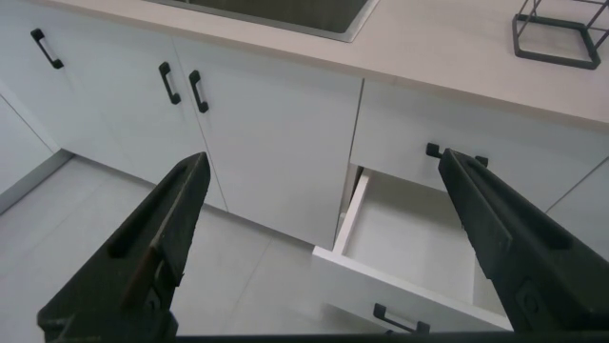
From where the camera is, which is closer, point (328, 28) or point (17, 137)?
point (328, 28)

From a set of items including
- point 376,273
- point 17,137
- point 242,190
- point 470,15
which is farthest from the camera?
point 17,137

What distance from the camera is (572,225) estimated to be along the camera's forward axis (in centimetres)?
58.9

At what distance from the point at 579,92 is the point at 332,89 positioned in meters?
0.39

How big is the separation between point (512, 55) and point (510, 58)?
1.2cm

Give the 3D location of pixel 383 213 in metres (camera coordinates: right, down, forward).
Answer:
(0.216, 0.107, 0.820)

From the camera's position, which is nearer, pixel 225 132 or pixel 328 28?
pixel 328 28

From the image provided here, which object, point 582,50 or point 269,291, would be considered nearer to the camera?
point 582,50

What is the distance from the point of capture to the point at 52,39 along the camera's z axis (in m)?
0.78

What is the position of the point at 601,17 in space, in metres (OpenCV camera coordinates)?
(0.602, -0.306, 0.620)

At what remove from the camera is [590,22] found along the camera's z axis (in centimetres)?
58.2

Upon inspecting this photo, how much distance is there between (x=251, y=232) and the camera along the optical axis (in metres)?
1.17

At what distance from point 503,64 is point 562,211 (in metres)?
0.30

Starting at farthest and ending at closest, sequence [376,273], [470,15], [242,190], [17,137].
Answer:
[17,137], [242,190], [470,15], [376,273]

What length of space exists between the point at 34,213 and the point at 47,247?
17.5 cm

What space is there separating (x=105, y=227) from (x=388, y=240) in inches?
40.55

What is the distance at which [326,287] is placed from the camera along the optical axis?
0.64 m

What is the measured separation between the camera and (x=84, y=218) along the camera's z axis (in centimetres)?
120.1

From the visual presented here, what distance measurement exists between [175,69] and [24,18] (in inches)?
16.62

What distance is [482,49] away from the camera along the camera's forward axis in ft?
1.87

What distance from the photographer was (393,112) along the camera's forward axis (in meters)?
0.56

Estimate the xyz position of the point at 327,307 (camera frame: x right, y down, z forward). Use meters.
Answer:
(0.091, 0.433, 1.013)

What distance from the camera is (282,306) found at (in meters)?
1.02
